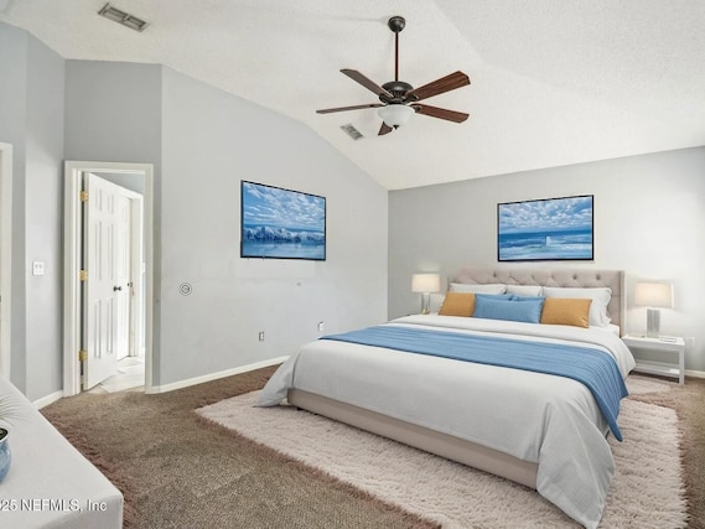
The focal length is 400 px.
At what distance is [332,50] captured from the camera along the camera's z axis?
11.2 feet

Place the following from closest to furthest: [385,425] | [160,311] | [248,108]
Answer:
1. [385,425]
2. [160,311]
3. [248,108]

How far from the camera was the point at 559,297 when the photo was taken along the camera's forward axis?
4248mm

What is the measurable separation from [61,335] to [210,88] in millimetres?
2710

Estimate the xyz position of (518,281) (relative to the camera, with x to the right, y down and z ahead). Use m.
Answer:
(2.13, 0.22, 4.98)

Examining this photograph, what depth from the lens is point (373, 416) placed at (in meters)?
2.72

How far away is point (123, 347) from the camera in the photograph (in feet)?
17.0

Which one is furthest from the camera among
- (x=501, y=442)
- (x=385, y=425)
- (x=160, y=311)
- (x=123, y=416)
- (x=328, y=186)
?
(x=328, y=186)

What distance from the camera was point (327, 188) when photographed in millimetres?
5396

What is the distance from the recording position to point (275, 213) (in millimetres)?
4736

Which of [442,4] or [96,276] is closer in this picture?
[442,4]

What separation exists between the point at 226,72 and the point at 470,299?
11.6 feet

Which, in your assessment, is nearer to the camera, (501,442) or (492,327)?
(501,442)

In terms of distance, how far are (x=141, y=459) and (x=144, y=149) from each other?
2641 mm

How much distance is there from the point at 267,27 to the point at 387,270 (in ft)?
13.2

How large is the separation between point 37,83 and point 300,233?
2.76 m

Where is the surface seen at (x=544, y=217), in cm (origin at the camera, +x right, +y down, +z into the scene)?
(243, -60, 491)

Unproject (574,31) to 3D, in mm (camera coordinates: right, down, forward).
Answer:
(1547, -1623, 2697)

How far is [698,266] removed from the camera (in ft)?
13.0

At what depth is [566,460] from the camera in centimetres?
186

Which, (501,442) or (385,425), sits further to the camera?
(385,425)

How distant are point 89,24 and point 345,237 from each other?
3.51 metres

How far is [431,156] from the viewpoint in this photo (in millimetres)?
5153
